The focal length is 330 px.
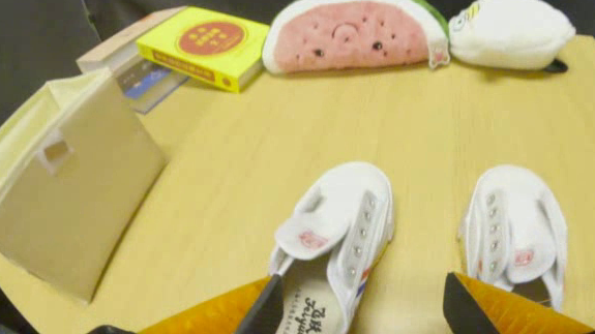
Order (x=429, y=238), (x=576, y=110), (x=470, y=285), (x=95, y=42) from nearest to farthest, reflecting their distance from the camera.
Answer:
(x=470, y=285)
(x=429, y=238)
(x=576, y=110)
(x=95, y=42)

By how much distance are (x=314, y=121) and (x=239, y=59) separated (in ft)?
0.713

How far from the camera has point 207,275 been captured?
0.292m

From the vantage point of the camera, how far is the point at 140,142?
1.355ft

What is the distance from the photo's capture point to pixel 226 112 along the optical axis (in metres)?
0.520

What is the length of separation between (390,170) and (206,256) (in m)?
0.214

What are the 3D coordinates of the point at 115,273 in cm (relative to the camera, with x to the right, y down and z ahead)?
(-21.6, 14.2, 32.0)

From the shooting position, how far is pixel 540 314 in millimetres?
86

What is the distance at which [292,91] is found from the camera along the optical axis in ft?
1.700

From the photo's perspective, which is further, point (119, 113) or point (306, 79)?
point (306, 79)

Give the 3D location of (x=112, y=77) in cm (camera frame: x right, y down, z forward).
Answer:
(-23.7, -11.5, 35.2)

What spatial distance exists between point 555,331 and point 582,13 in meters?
0.835

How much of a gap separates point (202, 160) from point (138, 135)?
9.8 centimetres

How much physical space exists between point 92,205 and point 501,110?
0.512 m

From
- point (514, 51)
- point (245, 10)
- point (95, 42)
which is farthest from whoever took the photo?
point (95, 42)

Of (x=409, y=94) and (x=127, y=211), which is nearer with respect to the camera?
(x=127, y=211)

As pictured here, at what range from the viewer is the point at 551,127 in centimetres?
30.7

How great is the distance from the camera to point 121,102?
369mm

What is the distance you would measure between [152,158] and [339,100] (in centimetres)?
28.5

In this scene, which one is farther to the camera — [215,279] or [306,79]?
[306,79]

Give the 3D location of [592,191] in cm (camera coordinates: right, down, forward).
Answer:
(28.0, 3.9, 22.9)

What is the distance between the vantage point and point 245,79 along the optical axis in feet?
1.801

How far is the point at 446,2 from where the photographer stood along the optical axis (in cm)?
59.4
